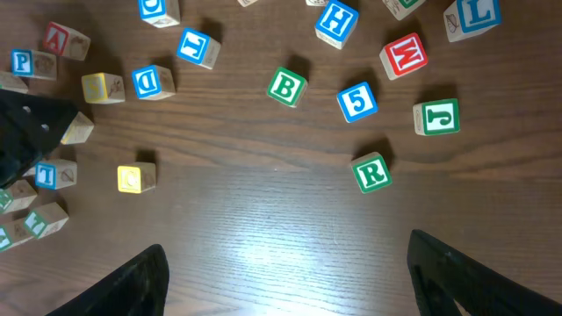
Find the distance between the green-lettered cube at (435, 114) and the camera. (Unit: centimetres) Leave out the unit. 25.6
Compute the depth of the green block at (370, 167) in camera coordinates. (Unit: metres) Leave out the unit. 0.272
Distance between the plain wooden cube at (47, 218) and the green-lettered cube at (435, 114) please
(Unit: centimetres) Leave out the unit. 46.6
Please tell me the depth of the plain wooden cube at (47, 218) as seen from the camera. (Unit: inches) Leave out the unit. 14.3
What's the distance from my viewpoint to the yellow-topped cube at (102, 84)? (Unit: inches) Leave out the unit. 12.4
